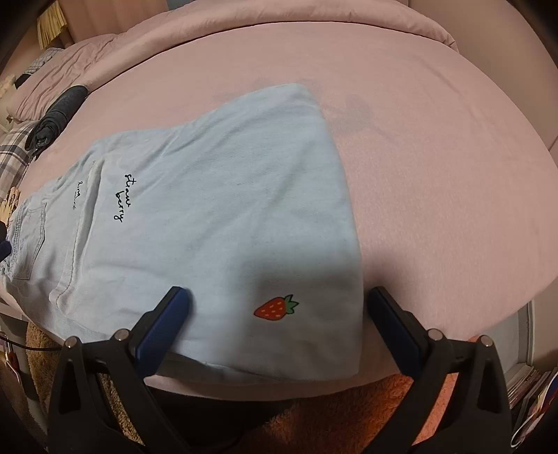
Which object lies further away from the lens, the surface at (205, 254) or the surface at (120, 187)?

the surface at (120, 187)

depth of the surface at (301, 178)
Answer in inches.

roughly 4.5 inches

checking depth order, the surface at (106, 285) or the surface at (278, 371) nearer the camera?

the surface at (278, 371)

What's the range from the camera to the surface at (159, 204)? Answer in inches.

roughly 4.7 inches

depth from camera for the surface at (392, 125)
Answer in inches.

roughly 5.4 inches

